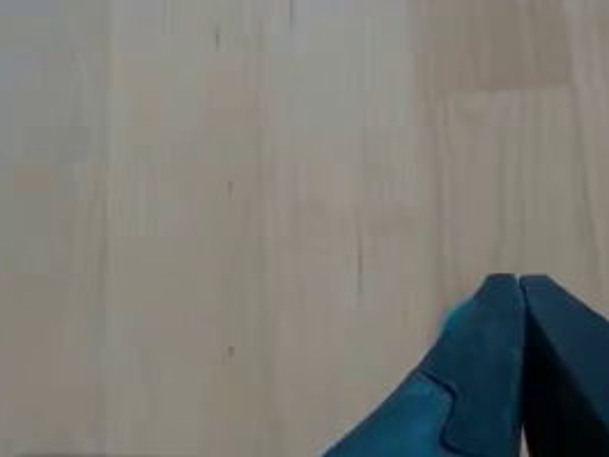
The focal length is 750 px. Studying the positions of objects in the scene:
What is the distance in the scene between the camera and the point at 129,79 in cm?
23.8

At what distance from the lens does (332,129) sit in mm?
222

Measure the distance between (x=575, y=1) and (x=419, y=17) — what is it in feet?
0.158

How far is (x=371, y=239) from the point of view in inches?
8.44

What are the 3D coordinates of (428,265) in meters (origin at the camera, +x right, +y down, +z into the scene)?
(0.036, 0.010, 0.210)

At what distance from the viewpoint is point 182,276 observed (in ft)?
0.735

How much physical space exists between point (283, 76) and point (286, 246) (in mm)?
52

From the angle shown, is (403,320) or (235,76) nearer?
(403,320)

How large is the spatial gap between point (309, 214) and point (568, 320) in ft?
0.453

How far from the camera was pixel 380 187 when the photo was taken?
21.6cm

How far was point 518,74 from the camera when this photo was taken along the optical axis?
21.3 cm

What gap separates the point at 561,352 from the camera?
0.077m

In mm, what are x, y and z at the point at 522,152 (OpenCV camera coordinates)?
(64, -22, 209)

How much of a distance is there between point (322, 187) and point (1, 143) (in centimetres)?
10.1

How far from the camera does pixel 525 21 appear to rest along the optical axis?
216mm

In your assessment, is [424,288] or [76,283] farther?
[76,283]

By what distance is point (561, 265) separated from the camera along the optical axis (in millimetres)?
202

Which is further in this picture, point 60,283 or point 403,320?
point 60,283

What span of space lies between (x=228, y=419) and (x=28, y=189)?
0.302 feet

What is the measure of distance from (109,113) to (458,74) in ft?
0.351

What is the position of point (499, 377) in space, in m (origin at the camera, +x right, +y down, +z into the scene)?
(0.019, 0.015, 0.071)
